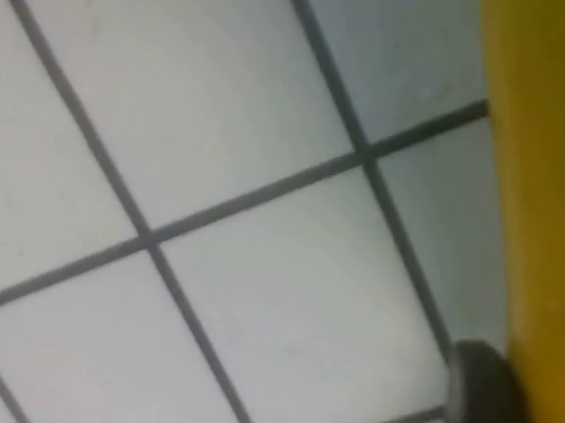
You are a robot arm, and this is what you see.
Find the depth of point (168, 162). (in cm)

12.8

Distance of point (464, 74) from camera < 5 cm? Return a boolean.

false

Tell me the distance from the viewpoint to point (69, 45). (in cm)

12.8

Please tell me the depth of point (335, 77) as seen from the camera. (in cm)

12.3

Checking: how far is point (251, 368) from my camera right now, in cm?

14.0

